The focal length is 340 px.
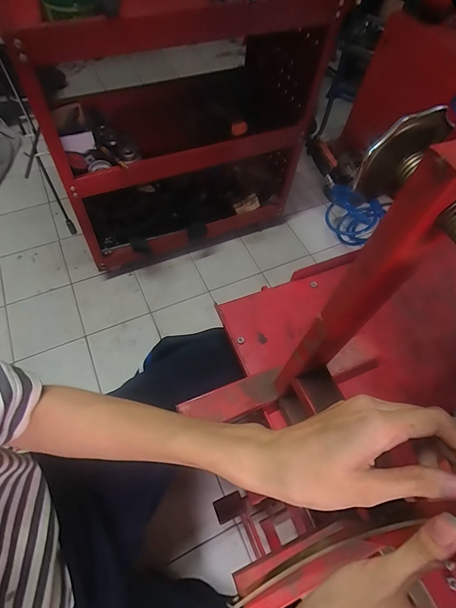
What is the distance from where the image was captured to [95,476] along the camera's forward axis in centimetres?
44.1

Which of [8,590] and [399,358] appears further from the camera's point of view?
[399,358]

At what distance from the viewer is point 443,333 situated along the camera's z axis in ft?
1.81

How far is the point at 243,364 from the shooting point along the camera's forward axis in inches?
19.35

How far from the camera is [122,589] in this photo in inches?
16.94

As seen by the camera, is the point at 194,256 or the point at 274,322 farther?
the point at 194,256

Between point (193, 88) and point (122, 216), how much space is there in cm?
48.1

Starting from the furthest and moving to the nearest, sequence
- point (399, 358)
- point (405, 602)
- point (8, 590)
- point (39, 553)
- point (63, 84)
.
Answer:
point (63, 84), point (399, 358), point (39, 553), point (8, 590), point (405, 602)

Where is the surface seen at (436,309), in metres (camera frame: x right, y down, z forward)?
(0.343, 0.007, 0.567)

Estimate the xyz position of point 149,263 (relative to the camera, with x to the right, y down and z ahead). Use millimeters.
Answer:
(-270, -143, 1149)

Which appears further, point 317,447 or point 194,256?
point 194,256

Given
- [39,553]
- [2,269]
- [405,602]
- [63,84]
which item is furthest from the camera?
[63,84]

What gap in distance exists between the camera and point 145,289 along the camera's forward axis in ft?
3.63

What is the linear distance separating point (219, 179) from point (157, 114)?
29.8 cm

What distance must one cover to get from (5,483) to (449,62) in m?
1.54

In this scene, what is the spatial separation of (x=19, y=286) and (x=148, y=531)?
2.725 ft

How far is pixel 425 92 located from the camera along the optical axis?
3.738 ft

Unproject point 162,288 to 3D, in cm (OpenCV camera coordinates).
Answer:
(-21.6, -5.3, 110.6)

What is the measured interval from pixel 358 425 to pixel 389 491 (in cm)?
4.5

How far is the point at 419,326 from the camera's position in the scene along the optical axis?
54.7 cm

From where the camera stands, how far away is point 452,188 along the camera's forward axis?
0.489 ft

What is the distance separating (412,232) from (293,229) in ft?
3.91

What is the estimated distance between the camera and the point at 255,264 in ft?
4.01
